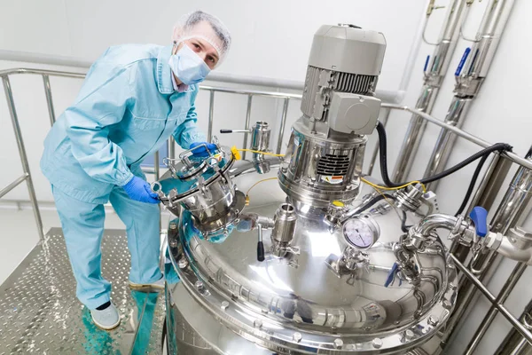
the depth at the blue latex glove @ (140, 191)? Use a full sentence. The depth of the blue latex glove @ (140, 191) is 1.53 m.
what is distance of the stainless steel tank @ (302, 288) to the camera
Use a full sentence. The distance from the camera to the stainless steel tank @ (302, 288) is 1.08 m.
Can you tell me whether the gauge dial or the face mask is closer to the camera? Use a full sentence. Between the face mask and the gauge dial, the nearer to the camera turns out to be the gauge dial.
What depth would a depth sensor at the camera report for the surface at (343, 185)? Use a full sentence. The estimated depth of the surface at (343, 185) from the camera is 1.38 m.
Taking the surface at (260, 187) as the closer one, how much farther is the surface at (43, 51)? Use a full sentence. The front-to-back separation from the surface at (260, 187) back to the surface at (43, 51) is 0.81 m.
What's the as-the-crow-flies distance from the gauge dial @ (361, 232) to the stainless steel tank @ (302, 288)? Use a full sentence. The distance of the gauge dial @ (361, 232) from the stainless steel tank @ (302, 288) is about 0.26 m.
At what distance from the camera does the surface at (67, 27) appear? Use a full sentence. The surface at (67, 27) appears at a camera distance of 2.20 m.
